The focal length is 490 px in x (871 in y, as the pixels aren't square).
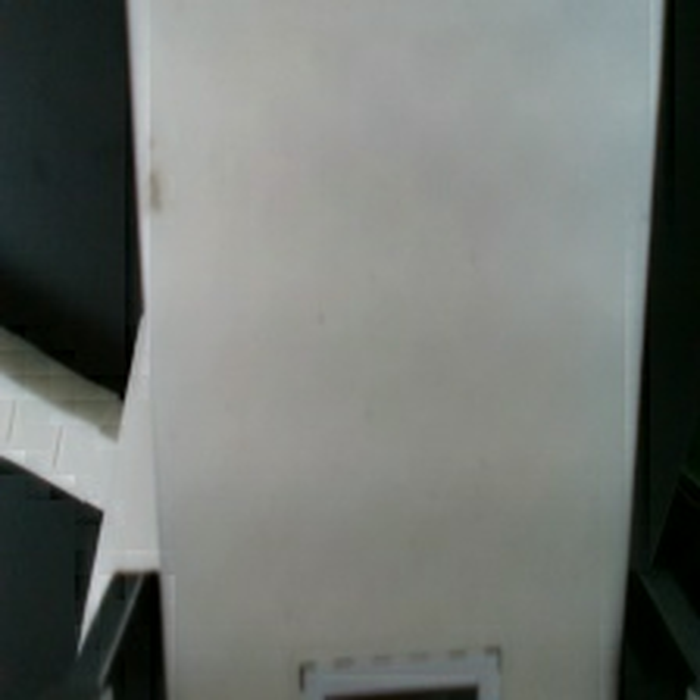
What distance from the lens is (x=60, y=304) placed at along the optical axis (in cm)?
24.5

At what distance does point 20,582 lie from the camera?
256mm

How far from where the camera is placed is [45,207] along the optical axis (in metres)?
0.239

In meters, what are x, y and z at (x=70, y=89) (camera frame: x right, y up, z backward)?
(-0.135, 0.068, -0.234)

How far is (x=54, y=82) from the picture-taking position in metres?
0.233

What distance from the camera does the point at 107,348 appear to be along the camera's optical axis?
0.251 metres

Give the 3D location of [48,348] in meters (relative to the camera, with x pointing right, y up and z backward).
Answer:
(-0.152, -0.001, -0.246)

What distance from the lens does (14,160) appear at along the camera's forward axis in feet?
0.768

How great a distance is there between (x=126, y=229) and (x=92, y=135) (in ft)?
0.094

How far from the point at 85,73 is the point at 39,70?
21 millimetres

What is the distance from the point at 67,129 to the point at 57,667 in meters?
0.158

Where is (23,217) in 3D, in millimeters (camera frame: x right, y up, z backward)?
(-159, 34, -238)

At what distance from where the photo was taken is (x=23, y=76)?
230 mm

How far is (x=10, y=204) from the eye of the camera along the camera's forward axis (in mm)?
236

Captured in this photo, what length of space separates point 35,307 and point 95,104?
63mm

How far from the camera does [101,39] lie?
0.233 meters

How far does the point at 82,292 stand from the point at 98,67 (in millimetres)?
62
